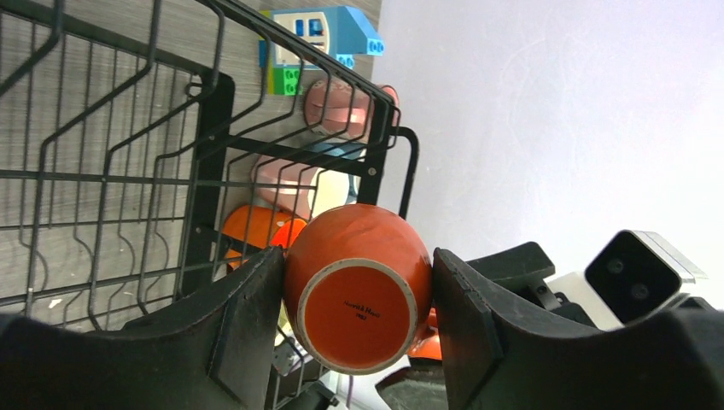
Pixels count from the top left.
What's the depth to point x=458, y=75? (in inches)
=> ~25.8 inches
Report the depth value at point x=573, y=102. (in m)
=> ~0.577 metres
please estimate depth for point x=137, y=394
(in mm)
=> ~56 millimetres
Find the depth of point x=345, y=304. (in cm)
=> ~12.3 centimetres
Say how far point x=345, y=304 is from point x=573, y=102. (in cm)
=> ~60.0 centimetres
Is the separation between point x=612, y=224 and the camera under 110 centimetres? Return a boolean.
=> True
